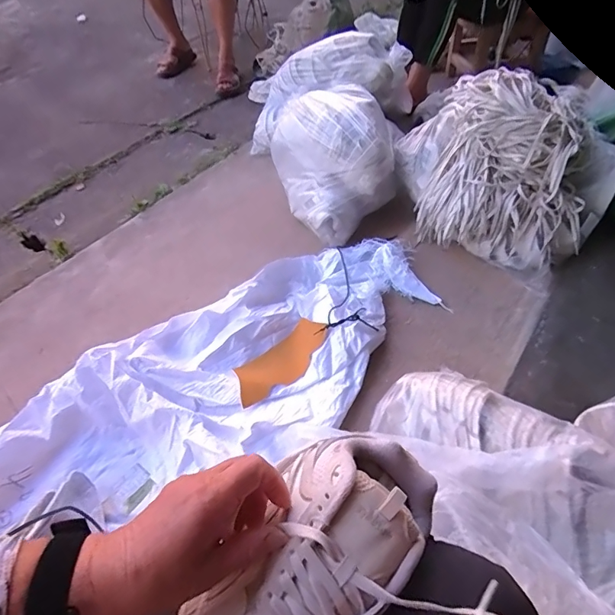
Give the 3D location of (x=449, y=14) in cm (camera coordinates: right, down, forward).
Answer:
(48.0, -99.1, 146.5)

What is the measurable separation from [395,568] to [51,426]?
78.3cm

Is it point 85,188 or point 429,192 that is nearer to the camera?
point 429,192

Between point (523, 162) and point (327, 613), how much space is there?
1.032m

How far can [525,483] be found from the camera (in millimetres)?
623

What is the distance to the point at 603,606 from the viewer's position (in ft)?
1.647

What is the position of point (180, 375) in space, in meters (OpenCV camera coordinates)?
(-0.266, 0.143, 0.905)

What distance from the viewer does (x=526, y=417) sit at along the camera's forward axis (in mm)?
678

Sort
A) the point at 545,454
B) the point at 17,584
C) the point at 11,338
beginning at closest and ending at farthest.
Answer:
the point at 17,584 < the point at 545,454 < the point at 11,338

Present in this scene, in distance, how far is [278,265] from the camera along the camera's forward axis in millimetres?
1110

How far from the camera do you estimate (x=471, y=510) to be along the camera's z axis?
599 mm

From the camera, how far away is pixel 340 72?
139.7 cm

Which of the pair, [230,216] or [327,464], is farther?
[230,216]

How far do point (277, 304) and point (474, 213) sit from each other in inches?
20.61

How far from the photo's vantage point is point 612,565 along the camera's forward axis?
0.557 m

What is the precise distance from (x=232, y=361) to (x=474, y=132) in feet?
2.645

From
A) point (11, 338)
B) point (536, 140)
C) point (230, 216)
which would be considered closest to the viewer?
point (536, 140)

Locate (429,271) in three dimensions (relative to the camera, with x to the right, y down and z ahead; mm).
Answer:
(315, -93, 1110)

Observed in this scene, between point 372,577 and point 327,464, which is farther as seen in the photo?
point 327,464

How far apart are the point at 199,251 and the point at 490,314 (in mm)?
783

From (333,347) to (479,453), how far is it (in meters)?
0.350

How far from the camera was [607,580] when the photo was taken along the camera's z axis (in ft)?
1.813

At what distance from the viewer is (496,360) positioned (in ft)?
3.035
